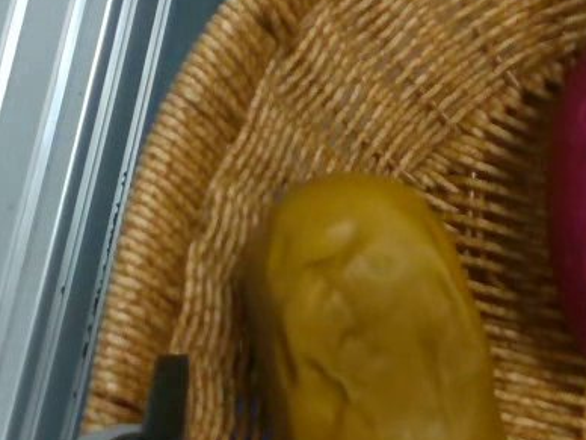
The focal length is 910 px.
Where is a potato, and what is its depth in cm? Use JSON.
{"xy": [370, 343], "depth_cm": 20.0}
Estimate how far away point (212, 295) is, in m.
0.232
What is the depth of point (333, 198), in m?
0.210
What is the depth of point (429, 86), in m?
0.246
